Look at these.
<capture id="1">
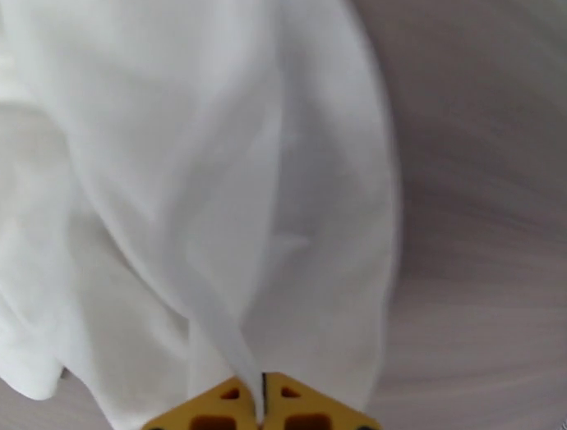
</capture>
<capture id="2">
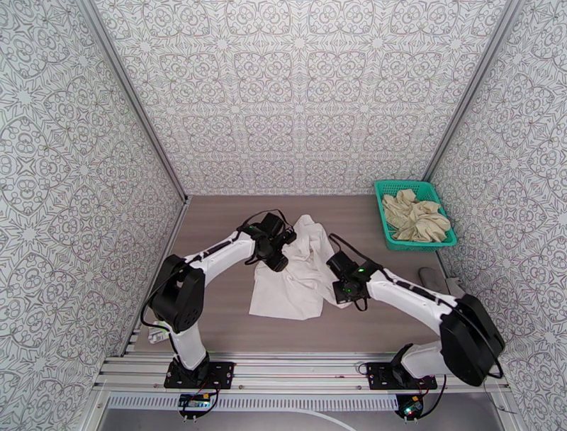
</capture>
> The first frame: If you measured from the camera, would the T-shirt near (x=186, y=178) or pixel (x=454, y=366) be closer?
the T-shirt near (x=186, y=178)
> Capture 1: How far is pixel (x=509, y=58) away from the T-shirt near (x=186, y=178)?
16.3cm
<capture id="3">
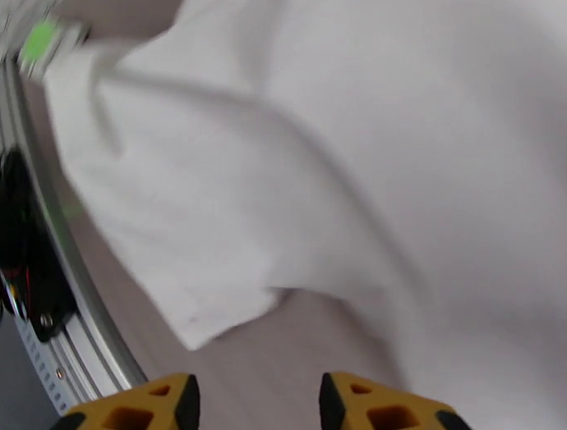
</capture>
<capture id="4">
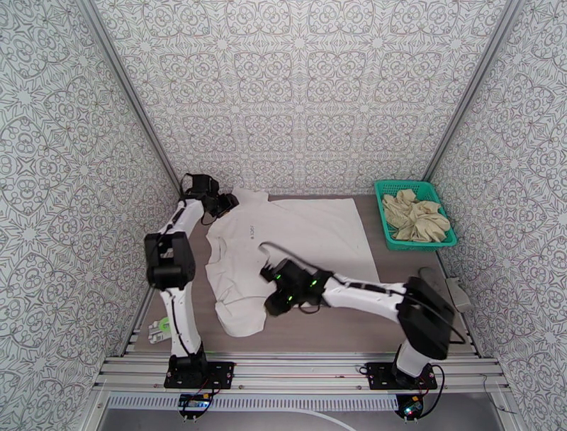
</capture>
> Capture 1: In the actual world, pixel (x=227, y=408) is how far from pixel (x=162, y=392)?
7.6cm
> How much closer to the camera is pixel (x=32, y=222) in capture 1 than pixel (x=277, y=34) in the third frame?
7.7cm
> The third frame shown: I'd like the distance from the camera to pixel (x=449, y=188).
14.9cm
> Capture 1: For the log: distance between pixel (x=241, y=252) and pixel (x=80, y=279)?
6.4cm
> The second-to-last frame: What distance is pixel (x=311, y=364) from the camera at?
16.4cm
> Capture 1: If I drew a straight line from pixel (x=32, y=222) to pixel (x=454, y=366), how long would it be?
21.4cm
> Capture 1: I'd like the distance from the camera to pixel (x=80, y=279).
11.5cm
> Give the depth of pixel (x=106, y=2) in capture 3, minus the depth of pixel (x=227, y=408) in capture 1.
18.4cm
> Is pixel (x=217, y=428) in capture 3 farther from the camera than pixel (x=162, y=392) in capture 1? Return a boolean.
true
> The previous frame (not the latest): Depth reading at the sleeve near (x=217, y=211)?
18.7cm
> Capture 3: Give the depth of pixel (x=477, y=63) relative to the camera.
14.4cm
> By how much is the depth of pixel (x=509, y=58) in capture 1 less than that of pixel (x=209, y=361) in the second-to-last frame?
5.4cm
